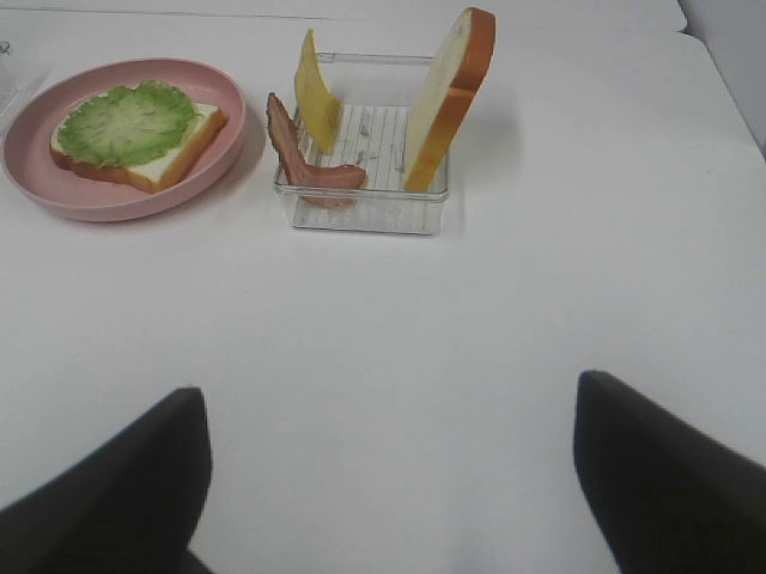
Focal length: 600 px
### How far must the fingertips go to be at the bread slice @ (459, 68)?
0.351 metres.

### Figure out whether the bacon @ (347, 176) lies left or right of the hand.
Left.

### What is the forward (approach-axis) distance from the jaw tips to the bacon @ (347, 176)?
0.392 metres.

